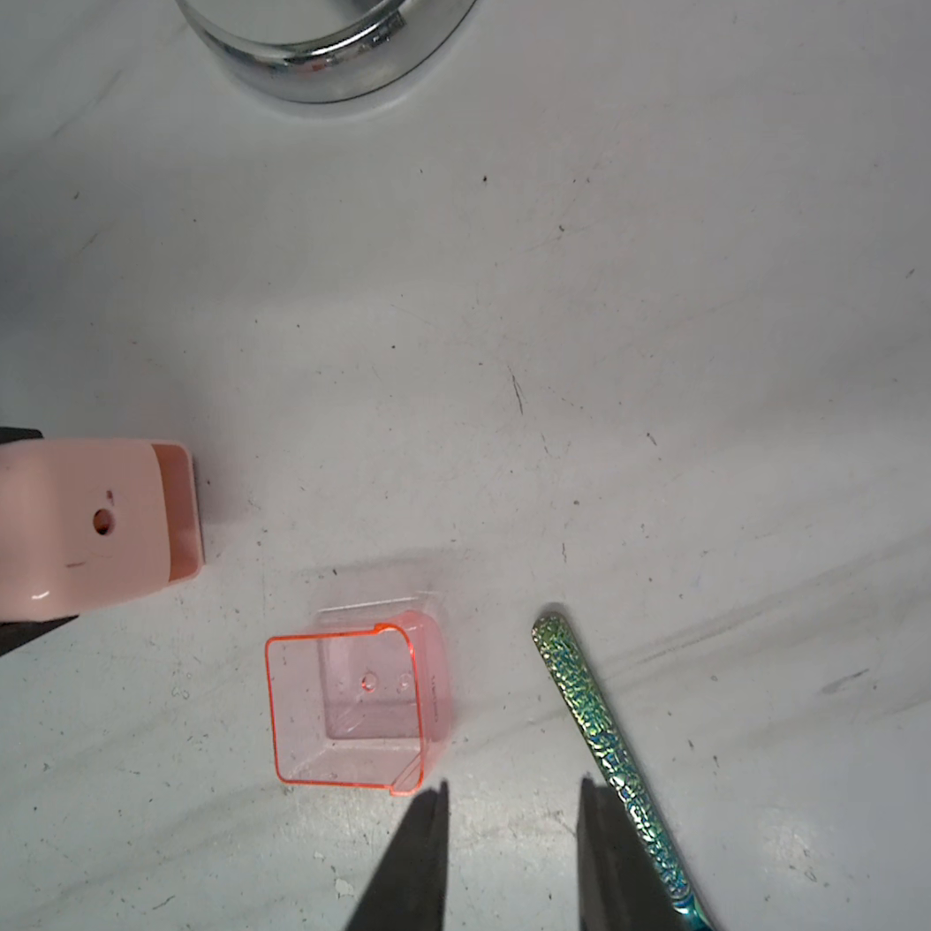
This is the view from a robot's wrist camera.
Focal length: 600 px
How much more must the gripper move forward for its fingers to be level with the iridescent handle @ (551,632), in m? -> 0.112 meters
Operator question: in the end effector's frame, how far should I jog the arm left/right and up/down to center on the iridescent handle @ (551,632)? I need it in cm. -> Right 1.3 centimeters, then down 5.7 centimeters
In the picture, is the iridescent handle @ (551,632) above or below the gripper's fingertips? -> Above
